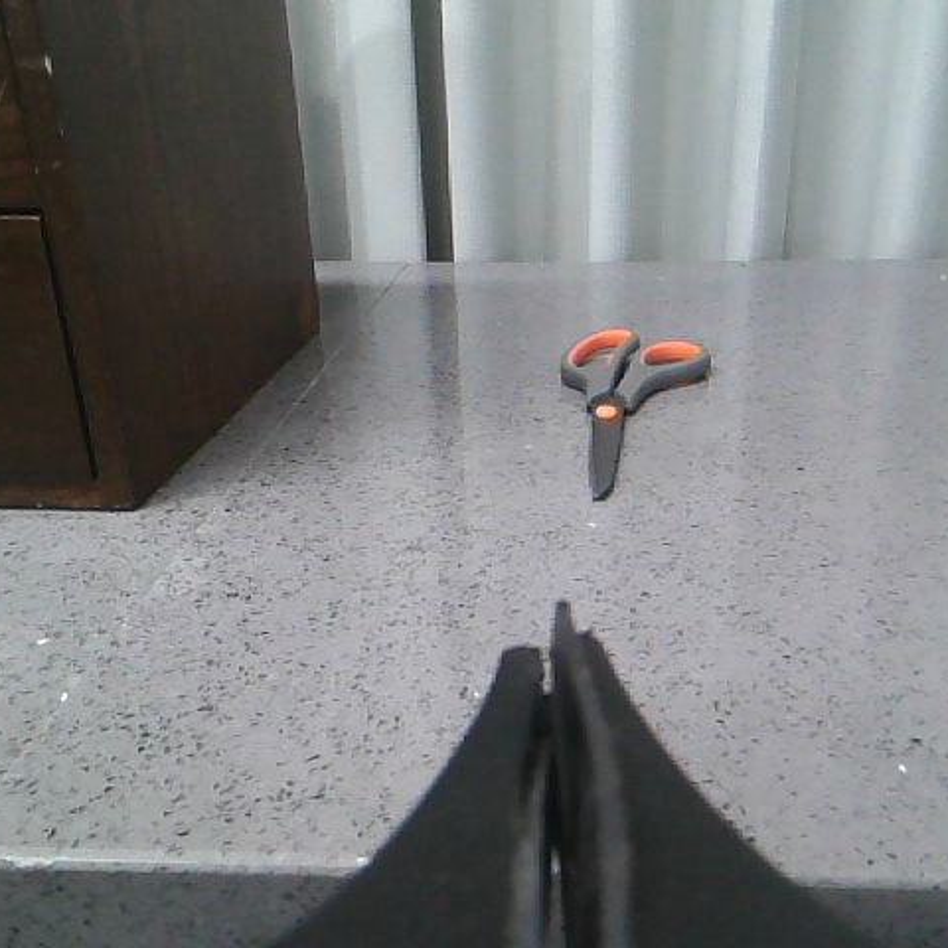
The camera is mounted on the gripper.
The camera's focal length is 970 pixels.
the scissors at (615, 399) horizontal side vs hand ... Right.
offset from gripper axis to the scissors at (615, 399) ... 1.2 inches to the right, then 2.9 inches down.
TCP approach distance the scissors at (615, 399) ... 14.0 inches.
